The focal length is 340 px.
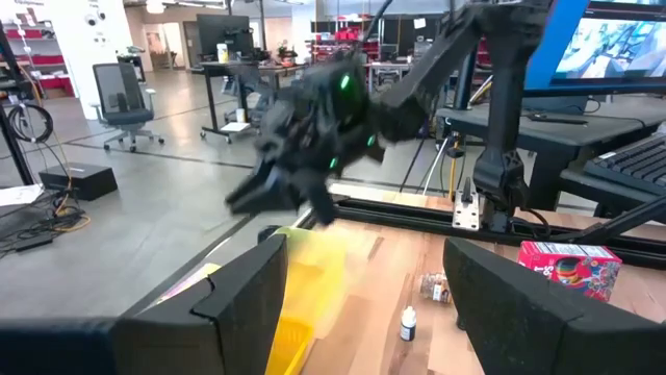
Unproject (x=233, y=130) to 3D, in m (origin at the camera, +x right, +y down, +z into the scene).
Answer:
(-1.284, -0.750, 4.226)

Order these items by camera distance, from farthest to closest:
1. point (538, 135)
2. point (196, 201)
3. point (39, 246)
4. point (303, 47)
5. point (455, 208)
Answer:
point (303, 47), point (196, 201), point (39, 246), point (538, 135), point (455, 208)

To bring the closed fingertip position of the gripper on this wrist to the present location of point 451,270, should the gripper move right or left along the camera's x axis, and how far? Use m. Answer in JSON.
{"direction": "right", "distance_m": 0.025}

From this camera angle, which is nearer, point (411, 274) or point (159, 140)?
point (411, 274)

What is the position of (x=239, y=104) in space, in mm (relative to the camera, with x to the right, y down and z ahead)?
(-1275, -1138, 4465)

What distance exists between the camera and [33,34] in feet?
17.256

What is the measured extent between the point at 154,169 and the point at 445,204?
337.9 centimetres

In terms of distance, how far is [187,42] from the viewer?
5.600 meters

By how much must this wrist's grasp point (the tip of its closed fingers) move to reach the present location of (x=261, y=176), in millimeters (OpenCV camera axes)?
(-103, -37, 314)

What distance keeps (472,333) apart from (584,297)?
0.101 feet

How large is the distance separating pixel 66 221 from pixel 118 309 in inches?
48.69

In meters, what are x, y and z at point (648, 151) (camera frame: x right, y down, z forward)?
(0.758, -0.094, 0.808)

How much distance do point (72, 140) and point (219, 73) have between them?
2266 millimetres

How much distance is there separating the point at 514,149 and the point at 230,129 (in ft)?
13.447

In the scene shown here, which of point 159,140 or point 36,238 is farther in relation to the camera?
point 159,140

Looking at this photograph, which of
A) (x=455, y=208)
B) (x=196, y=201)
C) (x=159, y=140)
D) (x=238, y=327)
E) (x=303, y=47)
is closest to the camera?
(x=238, y=327)

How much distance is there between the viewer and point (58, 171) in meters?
2.854

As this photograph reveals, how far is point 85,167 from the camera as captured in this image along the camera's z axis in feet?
9.715

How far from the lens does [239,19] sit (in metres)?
3.709

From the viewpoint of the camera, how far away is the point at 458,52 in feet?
1.522

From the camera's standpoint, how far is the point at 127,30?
507.1cm

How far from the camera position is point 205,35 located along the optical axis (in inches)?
140.26

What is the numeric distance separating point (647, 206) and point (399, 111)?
459 mm

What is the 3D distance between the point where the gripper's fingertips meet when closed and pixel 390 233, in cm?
59.0

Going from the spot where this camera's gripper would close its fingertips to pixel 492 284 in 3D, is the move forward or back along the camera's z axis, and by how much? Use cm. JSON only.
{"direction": "back", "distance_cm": 3.1}

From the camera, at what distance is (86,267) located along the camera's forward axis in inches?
78.52
